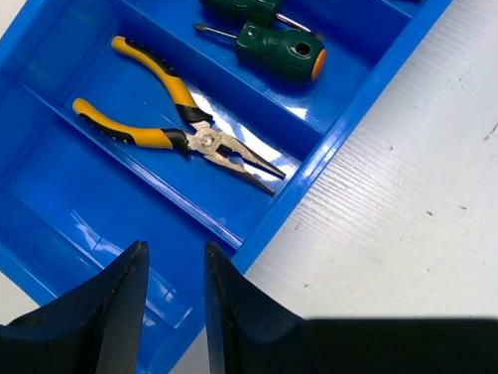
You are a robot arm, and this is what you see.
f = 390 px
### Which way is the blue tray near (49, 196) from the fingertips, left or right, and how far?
11 cm left

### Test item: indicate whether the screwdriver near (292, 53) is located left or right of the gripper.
right

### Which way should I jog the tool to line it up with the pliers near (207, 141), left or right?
right

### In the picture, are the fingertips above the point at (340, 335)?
yes

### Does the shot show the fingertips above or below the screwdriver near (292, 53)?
below

